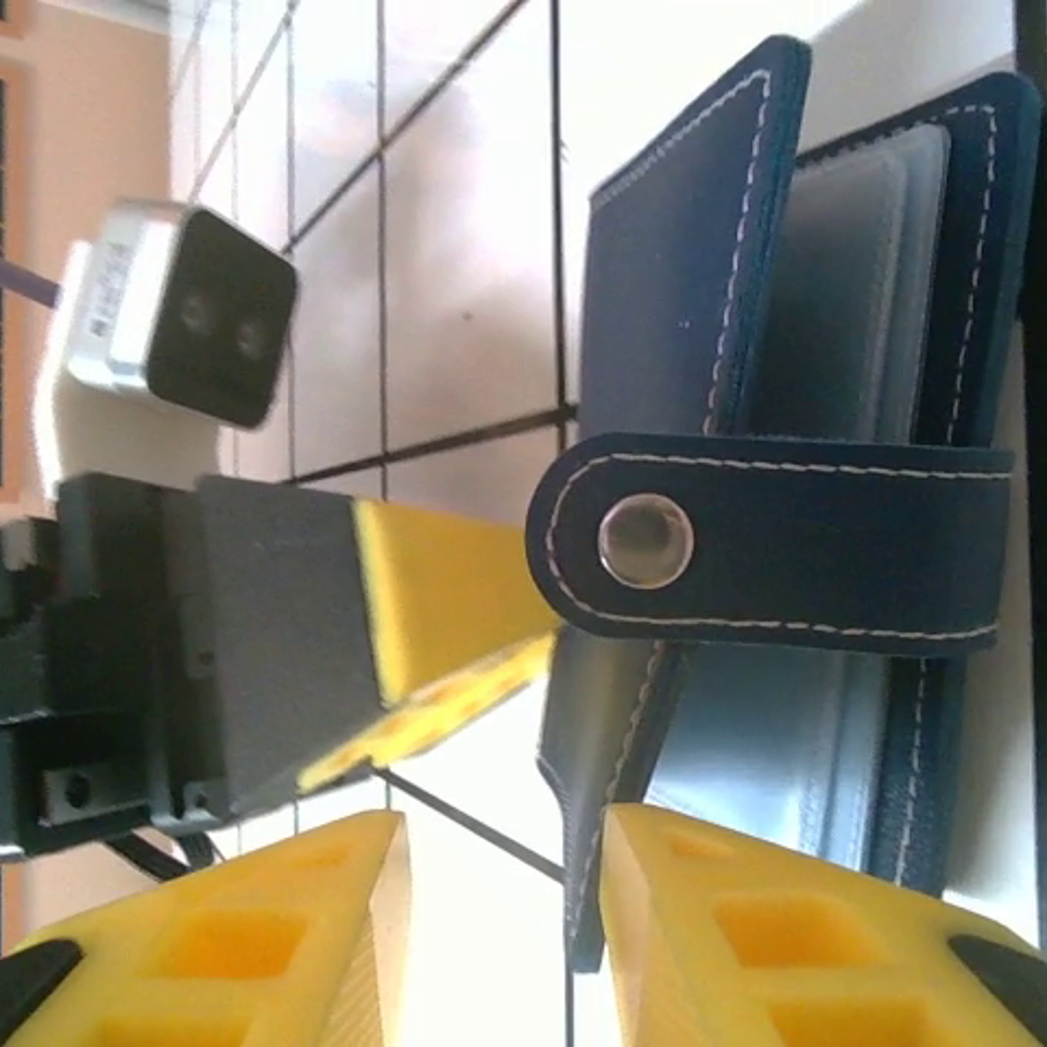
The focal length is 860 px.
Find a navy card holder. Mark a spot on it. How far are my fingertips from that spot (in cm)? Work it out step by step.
Where the fingertips would meet: pixel (509, 850), depth ≈ 9.3 cm
Navy card holder: pixel (764, 544), depth ≈ 8.3 cm
Ahead = object depth - fingertip depth = 8.3 - 9.3 = -1.0 cm
Right of the fingertips ≈ 2.4 cm
Down from the fingertips ≈ -3.3 cm
Straight-line distance = sqrt(ahead^2 + right^2 + down^2) = sqrt((-1.0)^2 + 2.4^2 + (-3.3)^2) = 4.2 cm
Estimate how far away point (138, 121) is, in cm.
68.2
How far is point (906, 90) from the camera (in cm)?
11.5
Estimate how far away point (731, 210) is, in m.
0.10
